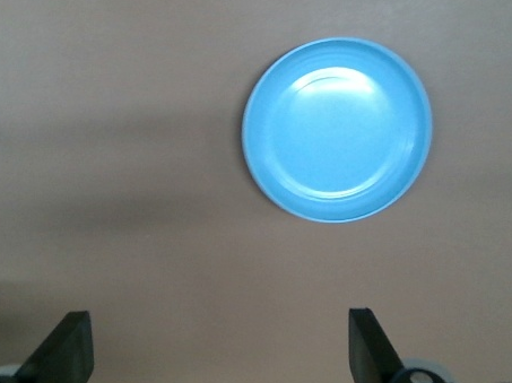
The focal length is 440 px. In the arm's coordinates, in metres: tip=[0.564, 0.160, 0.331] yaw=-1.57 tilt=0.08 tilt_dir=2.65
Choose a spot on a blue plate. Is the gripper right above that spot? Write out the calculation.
Blue plate: pixel (336, 121)
Spot straight below the gripper: (247, 159)
Error right in the picture ≈ 0.096 m
Error up in the picture ≈ 0.037 m
Picture right, in the arm's axes = (cos(yaw), sin(yaw)) = (cos(-1.57), sin(-1.57)) = (0.001, -1.000)
Picture up, in the arm's axes = (-sin(yaw), cos(yaw)) = (1.000, 0.001)
Move = error right × picture right + error up × picture up = 0.096 × (0.001, -1.000) + 0.037 × (1.000, 0.001) = (0.037, -0.096) m
New position = tip + move = (0.564, 0.160) + (0.037, -0.096) = (0.601, 0.064) m
Length of the move = √(0.037² + (-0.096)²) = 0.103 m
Lined up (within 0.02 m)? 0.103 ≥ 0.02, so no
